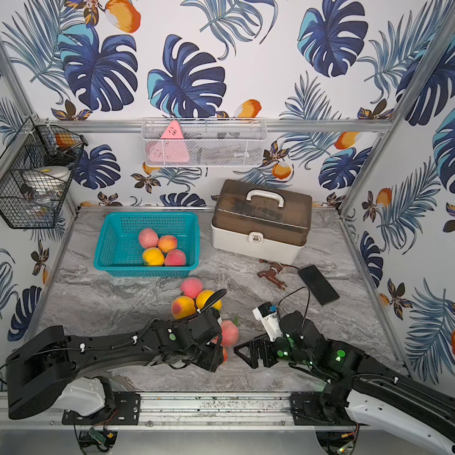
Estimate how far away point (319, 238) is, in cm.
115.0
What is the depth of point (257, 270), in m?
1.043
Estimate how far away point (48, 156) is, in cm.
98.5
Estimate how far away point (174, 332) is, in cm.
60.5
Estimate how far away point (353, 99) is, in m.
0.911
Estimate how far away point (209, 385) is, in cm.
80.4
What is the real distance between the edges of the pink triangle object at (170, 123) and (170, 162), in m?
0.124
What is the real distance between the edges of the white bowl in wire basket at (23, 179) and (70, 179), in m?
0.128
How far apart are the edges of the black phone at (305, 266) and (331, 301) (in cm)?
14.4
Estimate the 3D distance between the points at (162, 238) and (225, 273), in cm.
26.9
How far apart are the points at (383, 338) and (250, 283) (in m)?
0.440
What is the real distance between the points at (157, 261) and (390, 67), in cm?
92.9
